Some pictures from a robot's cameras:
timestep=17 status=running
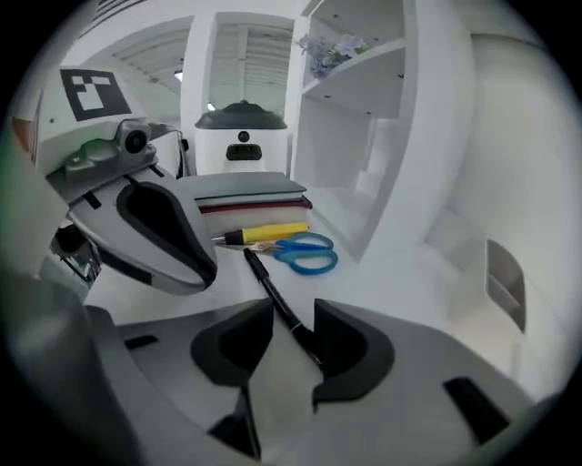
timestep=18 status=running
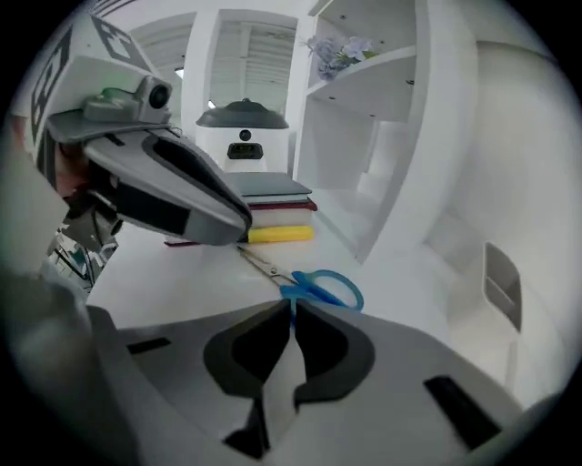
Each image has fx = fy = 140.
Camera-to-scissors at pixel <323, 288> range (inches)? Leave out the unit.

5.5

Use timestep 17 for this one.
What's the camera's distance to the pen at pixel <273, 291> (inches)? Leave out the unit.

4.9

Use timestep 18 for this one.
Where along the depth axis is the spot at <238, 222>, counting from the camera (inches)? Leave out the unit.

3.1

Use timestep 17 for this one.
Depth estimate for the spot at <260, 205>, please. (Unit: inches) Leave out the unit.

6.8

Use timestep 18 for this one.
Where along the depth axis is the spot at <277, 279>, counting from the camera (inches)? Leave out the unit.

5.6

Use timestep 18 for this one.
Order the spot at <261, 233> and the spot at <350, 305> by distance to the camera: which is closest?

spot at <350, 305>

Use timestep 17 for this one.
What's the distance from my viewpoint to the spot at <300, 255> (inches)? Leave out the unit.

6.3

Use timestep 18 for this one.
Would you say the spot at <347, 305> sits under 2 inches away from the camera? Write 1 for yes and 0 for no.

0

